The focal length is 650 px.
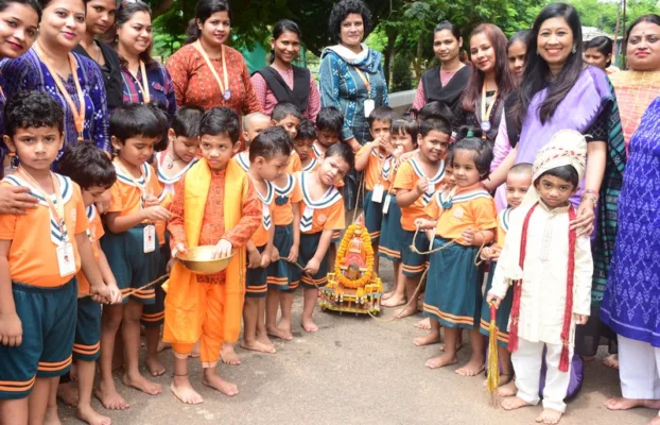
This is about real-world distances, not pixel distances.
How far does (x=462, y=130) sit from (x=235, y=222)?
6.97 feet

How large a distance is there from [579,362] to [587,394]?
8.0 inches

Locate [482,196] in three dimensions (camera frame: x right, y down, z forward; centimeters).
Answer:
(94, -10, 400)

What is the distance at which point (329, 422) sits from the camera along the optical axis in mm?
3475

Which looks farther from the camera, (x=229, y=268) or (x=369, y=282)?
(x=369, y=282)

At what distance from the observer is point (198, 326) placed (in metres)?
3.57

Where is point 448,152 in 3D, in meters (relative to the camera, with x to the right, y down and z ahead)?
(0.80, -0.41, 4.39)

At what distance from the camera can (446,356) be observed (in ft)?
13.9

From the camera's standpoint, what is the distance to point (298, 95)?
18.4 ft

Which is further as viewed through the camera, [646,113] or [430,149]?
[430,149]

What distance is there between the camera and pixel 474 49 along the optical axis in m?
4.82

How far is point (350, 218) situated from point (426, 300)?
10.0 ft

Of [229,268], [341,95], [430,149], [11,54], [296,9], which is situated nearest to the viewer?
[11,54]

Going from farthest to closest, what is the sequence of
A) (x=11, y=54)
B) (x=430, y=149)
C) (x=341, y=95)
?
(x=341, y=95) → (x=430, y=149) → (x=11, y=54)

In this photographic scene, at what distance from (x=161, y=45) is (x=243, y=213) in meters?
7.66

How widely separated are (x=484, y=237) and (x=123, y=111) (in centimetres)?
221

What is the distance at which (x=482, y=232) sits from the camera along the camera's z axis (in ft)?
13.0

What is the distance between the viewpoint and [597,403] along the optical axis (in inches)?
150

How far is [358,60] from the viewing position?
18.6 feet

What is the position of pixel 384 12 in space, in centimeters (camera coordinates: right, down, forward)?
(100, -367, 1188)

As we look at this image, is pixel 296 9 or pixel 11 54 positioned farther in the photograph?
pixel 296 9

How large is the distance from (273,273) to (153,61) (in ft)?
5.46

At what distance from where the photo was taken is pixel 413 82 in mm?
16688
